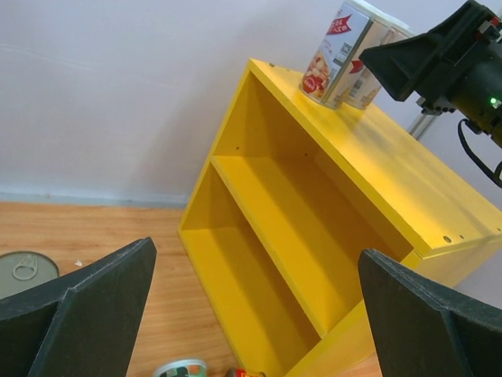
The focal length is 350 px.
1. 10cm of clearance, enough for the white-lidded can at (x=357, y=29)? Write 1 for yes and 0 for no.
1
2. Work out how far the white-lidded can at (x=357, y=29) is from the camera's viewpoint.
It's about 41.1cm away.
